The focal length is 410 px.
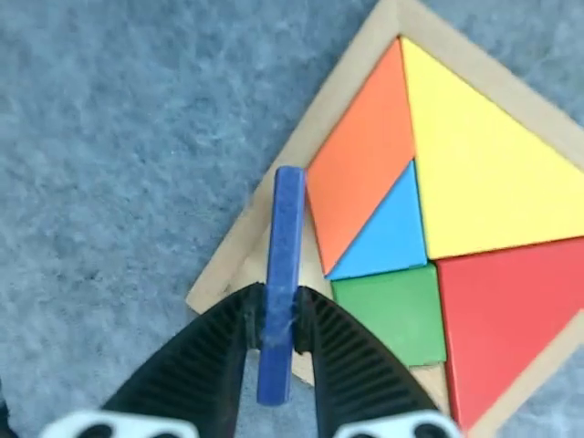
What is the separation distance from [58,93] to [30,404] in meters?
0.130

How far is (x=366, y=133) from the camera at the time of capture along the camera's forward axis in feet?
0.473

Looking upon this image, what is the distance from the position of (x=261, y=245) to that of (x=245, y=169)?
0.029 meters

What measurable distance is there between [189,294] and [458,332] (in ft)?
0.341

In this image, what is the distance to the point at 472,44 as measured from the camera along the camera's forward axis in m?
0.138

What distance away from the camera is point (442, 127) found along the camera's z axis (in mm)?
143

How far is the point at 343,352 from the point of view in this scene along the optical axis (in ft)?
0.319

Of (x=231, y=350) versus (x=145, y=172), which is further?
(x=145, y=172)

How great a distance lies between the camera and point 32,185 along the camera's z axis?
0.156 meters

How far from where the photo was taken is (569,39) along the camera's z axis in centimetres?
13.9

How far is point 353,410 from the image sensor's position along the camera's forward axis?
0.270ft

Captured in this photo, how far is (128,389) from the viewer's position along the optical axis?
0.083 m

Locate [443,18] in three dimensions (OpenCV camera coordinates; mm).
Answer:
(52, -65, 139)

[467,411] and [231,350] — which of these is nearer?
[231,350]

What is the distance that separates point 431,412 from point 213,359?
4.6 cm

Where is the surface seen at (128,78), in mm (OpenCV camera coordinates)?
(-57, -48, 148)

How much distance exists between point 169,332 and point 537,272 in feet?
0.466

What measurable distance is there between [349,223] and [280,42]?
0.068m

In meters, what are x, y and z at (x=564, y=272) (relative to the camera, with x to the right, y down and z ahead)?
(0.101, 0.021, 0.152)

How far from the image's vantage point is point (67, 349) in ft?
0.557

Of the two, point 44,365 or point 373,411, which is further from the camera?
point 44,365
